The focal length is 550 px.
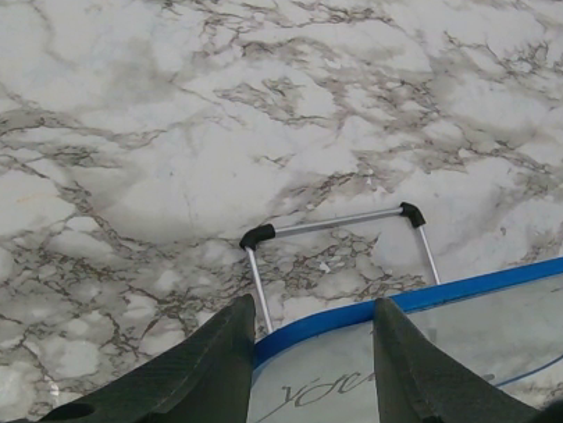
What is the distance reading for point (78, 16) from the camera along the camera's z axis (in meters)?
0.397

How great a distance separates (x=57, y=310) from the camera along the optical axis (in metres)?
0.325

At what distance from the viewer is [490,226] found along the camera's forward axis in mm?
468

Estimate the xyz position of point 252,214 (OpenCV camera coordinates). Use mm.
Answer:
(-20, 3, 391)

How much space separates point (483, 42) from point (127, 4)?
34.7 cm

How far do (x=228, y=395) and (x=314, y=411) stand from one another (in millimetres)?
126

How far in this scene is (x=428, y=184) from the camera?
45.9cm

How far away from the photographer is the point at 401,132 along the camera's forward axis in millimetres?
467

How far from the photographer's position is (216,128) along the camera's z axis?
15.91 inches

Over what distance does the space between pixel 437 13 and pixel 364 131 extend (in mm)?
179

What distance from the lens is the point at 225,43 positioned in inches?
17.06

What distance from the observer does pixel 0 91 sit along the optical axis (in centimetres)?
35.9

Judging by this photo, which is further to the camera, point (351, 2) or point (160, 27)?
point (351, 2)

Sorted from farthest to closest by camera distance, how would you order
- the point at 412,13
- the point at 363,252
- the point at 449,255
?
the point at 412,13
the point at 449,255
the point at 363,252

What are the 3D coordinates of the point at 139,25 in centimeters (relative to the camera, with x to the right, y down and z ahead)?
(-10.1, -13.3, 41.1)

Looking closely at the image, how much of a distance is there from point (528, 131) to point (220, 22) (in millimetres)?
316

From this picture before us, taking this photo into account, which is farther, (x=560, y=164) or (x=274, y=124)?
(x=560, y=164)

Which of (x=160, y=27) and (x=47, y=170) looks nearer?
(x=47, y=170)

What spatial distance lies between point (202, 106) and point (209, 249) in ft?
0.355

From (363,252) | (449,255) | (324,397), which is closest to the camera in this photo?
(324,397)

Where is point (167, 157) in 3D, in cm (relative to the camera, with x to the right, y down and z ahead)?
(-7.6, -3.6, 38.3)

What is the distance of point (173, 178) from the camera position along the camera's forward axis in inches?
14.93

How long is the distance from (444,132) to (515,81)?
13.0 centimetres
